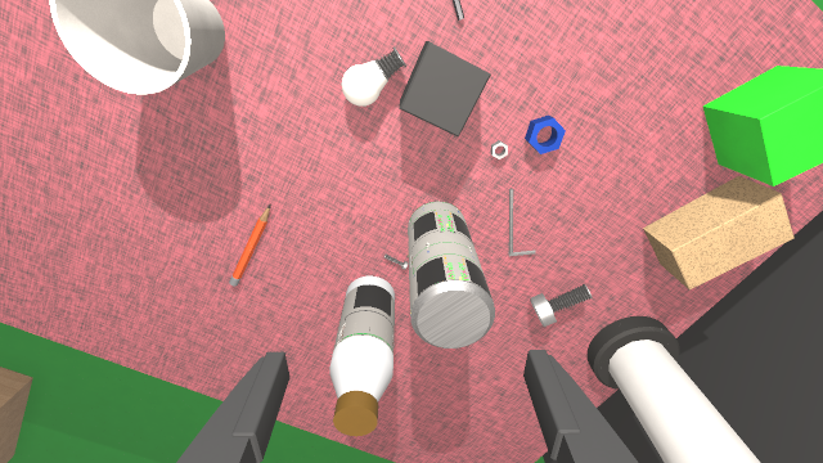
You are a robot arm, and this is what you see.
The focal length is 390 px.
Still short of the nut located at column 500, row 154 after the jaws advance 30 cm straight ahead? Answer: Nope
Whether the bottle is to the gripper's right. Answer: Nope
Need to align with the cup: what's my horizontal and vertical correction (centimeters)? Just the number. Use signs: + is right and down. Answer: -18.2, -7.6
How far to the side of the end effector does the cube located at column 443, row 89 lie (centimeters)? Just the number. Use signs: + is right. Answer: 2.5
The can, left of the hand or right of it? Answer: right
The point at column 94, row 212, left or right of the fingertips, and how much (centimeters)? Just the number. Use signs: + is right. Answer: -27.8
